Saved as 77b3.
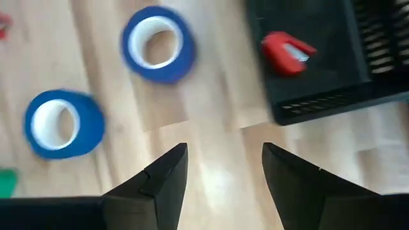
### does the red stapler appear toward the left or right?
right

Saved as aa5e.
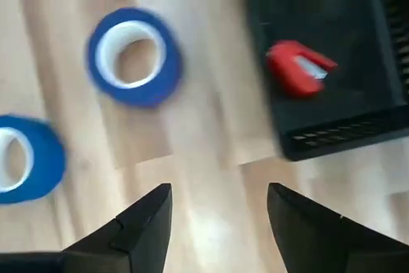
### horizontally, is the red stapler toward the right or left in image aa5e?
right

